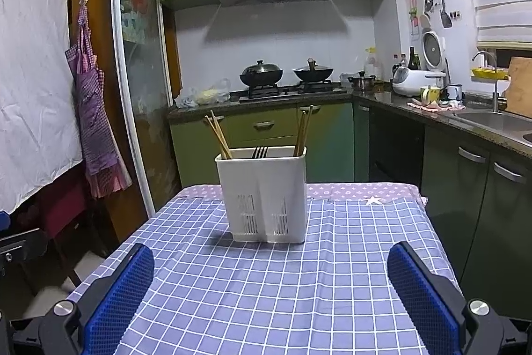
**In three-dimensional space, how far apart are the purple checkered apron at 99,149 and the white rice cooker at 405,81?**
173 cm.

